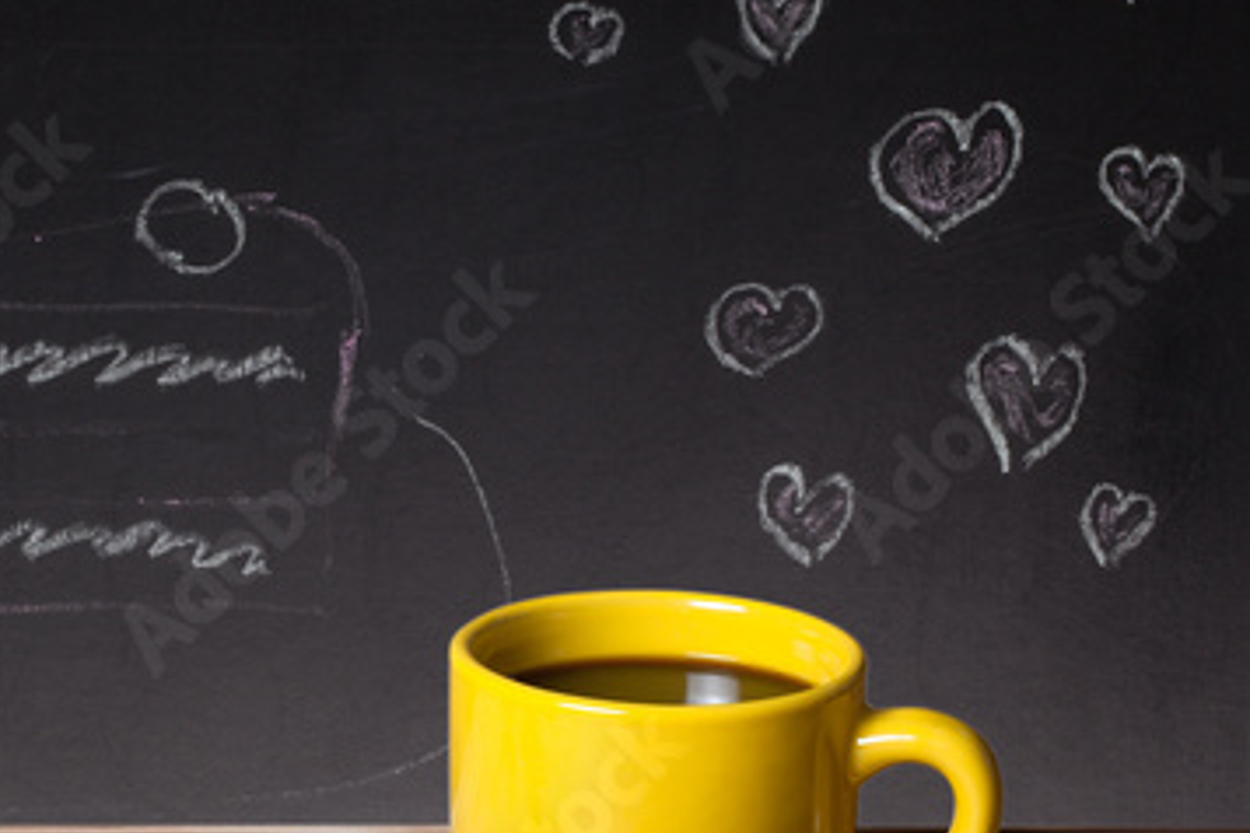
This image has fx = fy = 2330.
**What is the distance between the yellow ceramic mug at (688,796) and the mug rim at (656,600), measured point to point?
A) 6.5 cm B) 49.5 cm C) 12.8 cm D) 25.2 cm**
A

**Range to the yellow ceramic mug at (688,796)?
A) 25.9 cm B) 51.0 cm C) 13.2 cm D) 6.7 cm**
B

